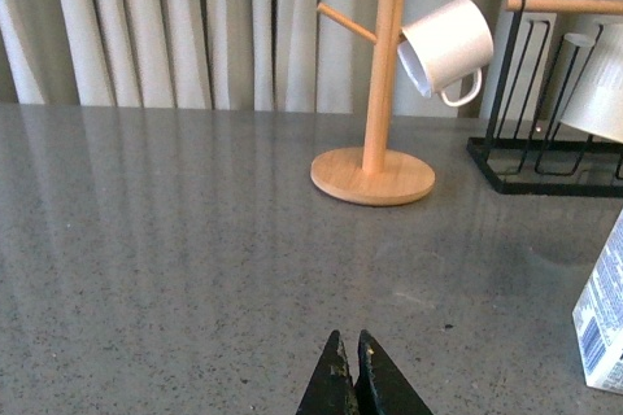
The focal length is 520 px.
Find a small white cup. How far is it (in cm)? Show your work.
Location: (444, 47)
Edges: (411, 78), (491, 34)
Apparent size = √((491 - 411)² + (78 - 34)²) = 91 px
Actual size ≈ 8.2 cm
Depth = focal length × actual size / apparent size = 520 × 8.2 / 91 = 46.9 cm
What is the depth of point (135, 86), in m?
0.734
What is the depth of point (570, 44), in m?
0.473
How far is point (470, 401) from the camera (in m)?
0.285
